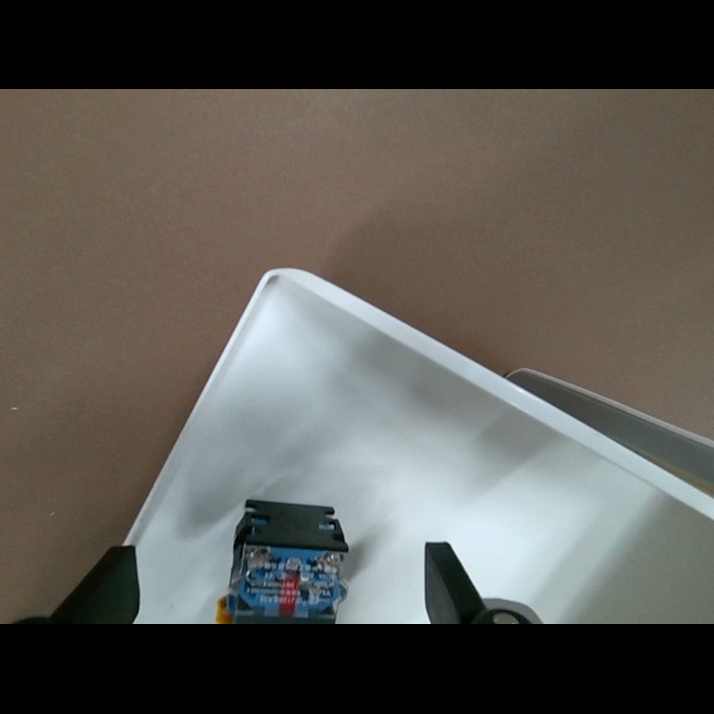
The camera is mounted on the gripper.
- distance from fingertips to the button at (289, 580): 0.5 inches
